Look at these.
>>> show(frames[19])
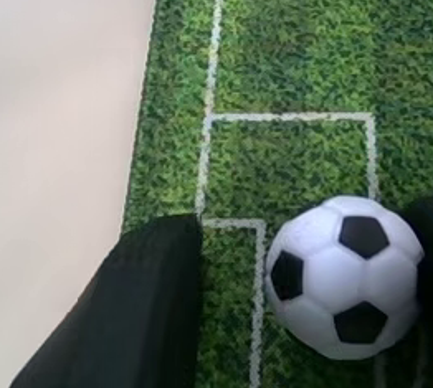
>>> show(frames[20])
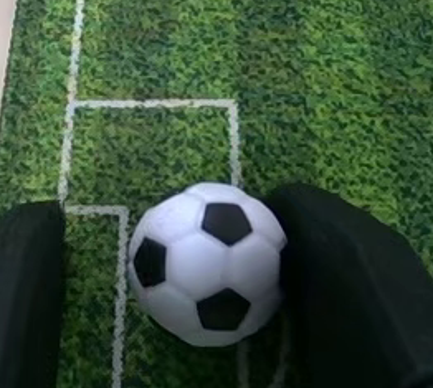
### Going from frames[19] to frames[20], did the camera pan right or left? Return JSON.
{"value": "right"}

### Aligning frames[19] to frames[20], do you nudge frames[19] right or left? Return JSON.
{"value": "left"}

